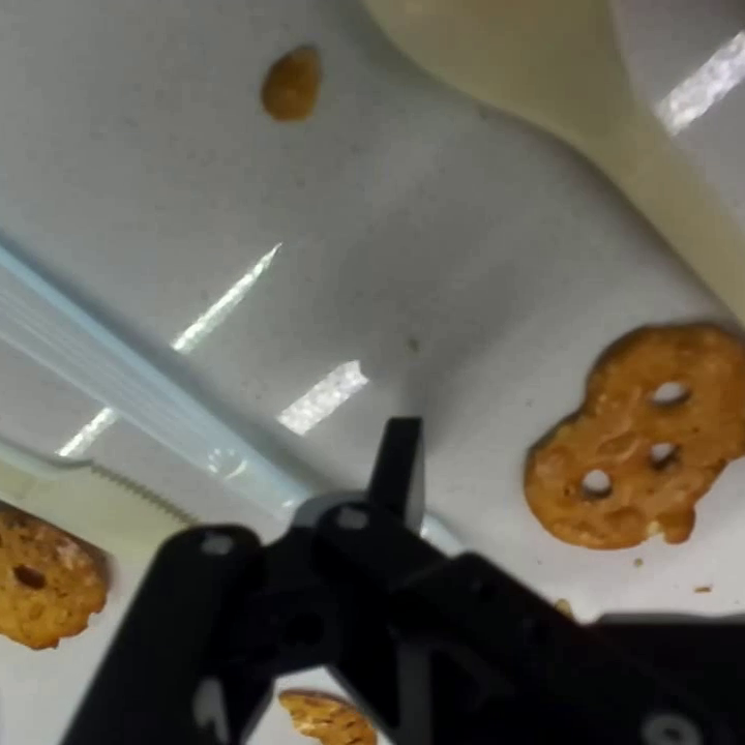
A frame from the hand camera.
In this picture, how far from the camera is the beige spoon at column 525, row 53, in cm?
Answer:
It's 13.1 cm away.
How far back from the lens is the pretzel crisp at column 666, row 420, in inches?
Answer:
About 6.5 in.
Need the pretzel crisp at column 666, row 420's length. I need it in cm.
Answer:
close to 6.0 cm
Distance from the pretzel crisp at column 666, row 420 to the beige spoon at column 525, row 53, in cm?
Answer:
roughly 8.0 cm
